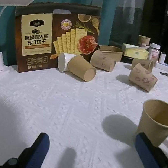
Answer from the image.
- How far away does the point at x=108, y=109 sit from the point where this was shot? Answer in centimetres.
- 31.2 cm
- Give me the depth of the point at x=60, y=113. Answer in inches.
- 11.3 in
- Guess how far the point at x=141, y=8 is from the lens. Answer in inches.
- 45.8 in
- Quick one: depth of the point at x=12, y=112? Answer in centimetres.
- 27.0 cm
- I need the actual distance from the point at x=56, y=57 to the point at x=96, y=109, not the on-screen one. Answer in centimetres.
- 28.5 cm
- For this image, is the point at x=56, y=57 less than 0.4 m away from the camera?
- No
